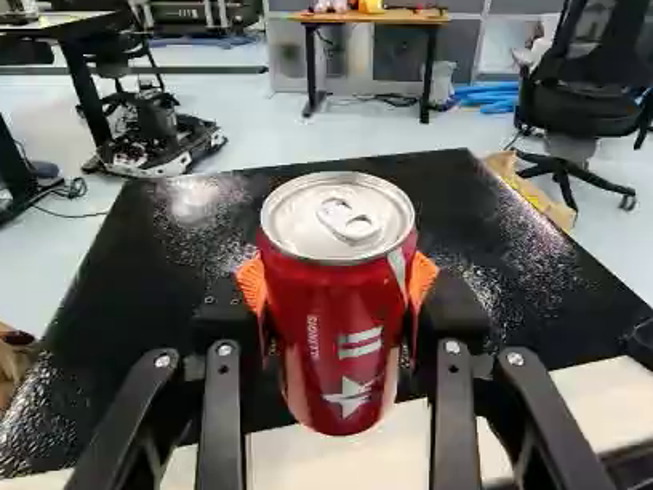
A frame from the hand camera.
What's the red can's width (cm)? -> 5.0 cm.
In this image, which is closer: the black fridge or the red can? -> The red can.
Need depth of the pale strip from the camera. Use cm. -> 23.7 cm.
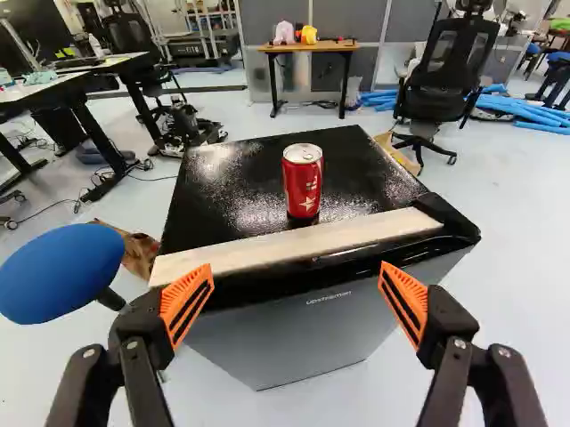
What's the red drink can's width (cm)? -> 5.5 cm.
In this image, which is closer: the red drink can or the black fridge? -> The red drink can.
